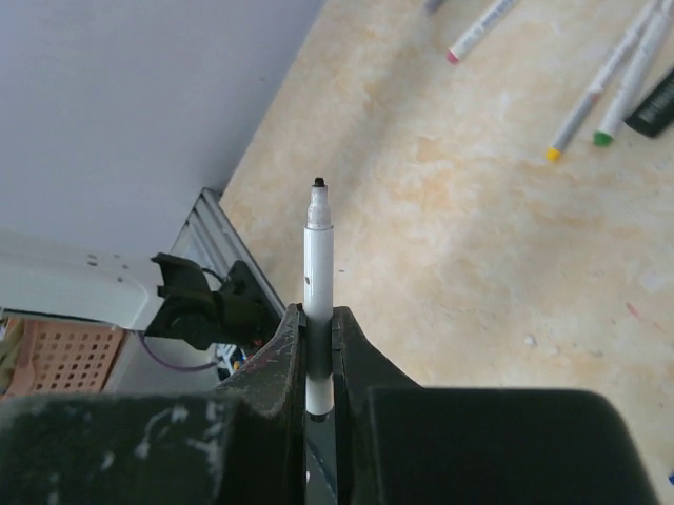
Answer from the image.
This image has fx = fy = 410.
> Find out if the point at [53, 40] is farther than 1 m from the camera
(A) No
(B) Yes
A
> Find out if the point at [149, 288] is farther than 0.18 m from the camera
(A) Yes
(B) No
A
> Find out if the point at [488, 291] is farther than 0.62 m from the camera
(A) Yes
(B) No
B
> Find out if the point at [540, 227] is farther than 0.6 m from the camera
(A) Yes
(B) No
B
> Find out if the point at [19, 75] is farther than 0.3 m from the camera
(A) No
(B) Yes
B
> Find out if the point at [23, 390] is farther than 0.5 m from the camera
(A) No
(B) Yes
B
